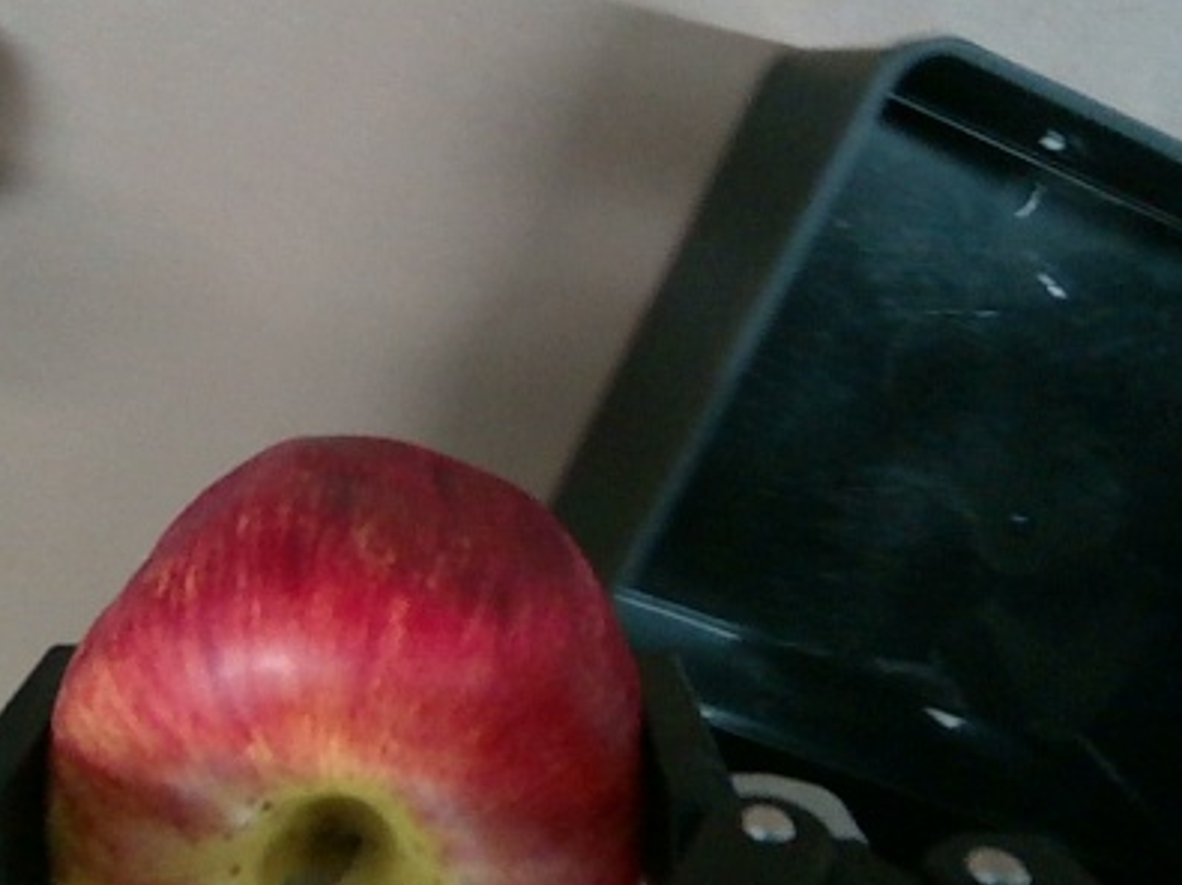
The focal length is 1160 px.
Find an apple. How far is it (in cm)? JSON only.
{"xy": [348, 716], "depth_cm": 11.4}
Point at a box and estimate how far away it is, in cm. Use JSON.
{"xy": [980, 455], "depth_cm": 38.3}
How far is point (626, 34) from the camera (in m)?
0.344
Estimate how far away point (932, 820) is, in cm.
41.9
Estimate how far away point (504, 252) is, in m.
0.363
